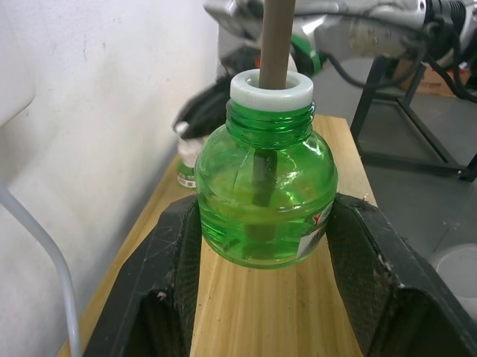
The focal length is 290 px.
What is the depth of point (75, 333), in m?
0.23
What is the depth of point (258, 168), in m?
0.08
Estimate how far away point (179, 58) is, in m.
0.46
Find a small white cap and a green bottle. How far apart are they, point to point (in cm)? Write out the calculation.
Small white cap: at (295, 97), depth ≈ 6.8 cm
Green bottle: at (267, 175), depth ≈ 7.7 cm
Difference in the image plane ≈ 1.9 cm
Depth difference = 7.7 - 6.8 = 0.9 cm
Total distance = √(difference in the image plane² + depth difference²) = √(1.9² + 0.9²) = 2.1 cm
